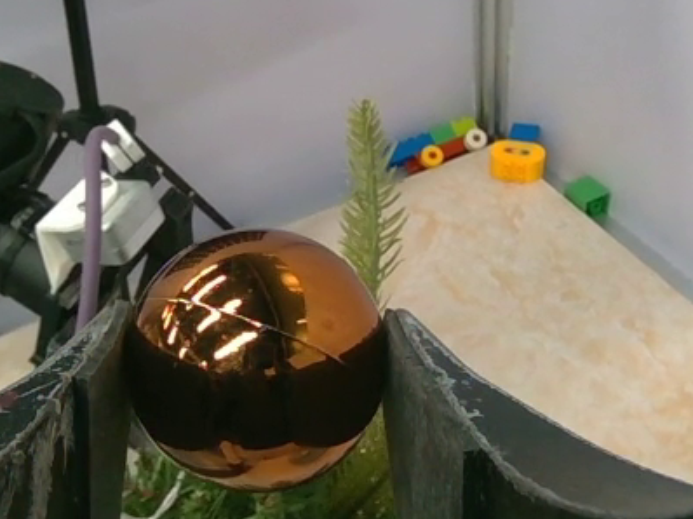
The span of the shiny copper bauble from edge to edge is 4.4cm.
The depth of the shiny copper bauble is 12.0cm.
